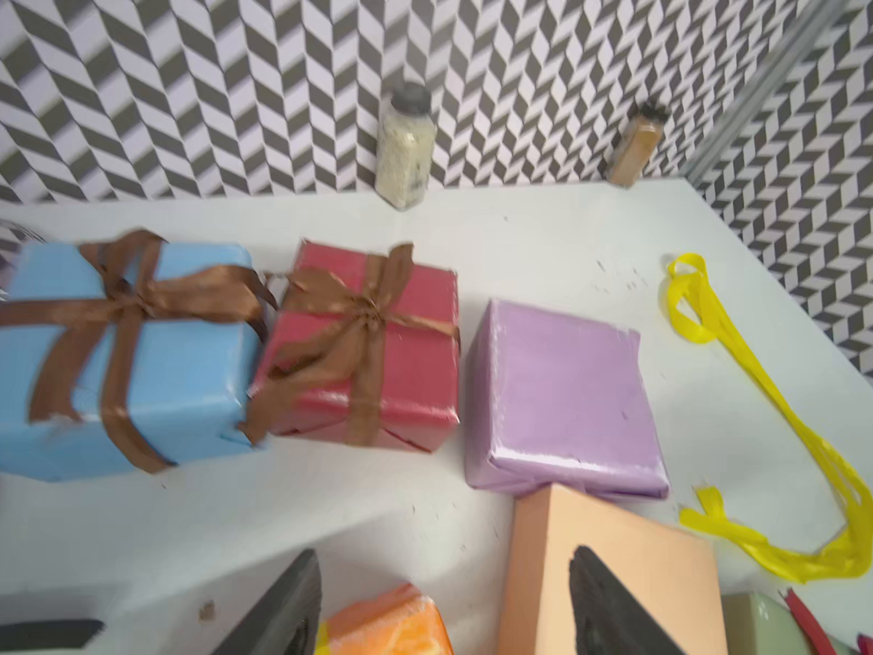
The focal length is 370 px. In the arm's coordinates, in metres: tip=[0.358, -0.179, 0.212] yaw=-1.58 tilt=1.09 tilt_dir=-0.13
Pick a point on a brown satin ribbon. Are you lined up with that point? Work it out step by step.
Brown satin ribbon: pixel (126, 299)
Going straight down, the gripper lands at: (359, 591)
Error right in the image ≈ -0.169 m
Error up in the image ≈ 0.145 m
Image right, in the arm's axes = (cos(yaw), sin(yaw)) = (cos(-1.58), sin(-1.58)) = (-0.009, -1.000)
Image up, in the arm's axes = (-sin(yaw), cos(yaw)) = (1.000, -0.009)
Move = error right · image right + error up · image up = -0.169 · (-0.009, -1.000) + 0.145 · (1.000, -0.009) = (0.147, 0.168) m
Goal = tip + move = (0.358, -0.179) + (0.147, 0.168) = (0.505, -0.011) m
Length of the move = √(0.147² + 0.168²) = 0.223 m
Lined up (within 0.02 m)? 0.223 ≥ 0.02, so no
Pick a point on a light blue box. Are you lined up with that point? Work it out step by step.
Light blue box: pixel (188, 368)
Going straight down, the gripper lands at: (359, 591)
Error right in the image ≈ -0.120 m
Error up in the image ≈ 0.105 m
Image right, in the arm's axes = (cos(yaw), sin(yaw)) = (cos(-1.58), sin(-1.58)) = (-0.009, -1.000)
Image up, in the arm's axes = (-sin(yaw), cos(yaw)) = (1.000, -0.009)
Move = error right · image right + error up · image up = -0.120 · (-0.009, -1.000) + 0.105 · (1.000, -0.009) = (0.106, 0.119) m
Goal = tip + move = (0.358, -0.179) + (0.106, 0.119) = (0.464, -0.060) m
Length of the move = √(0.106² + 0.119²) = 0.159 m
Lined up (within 0.02 m)? 0.159 ≥ 0.02, so no
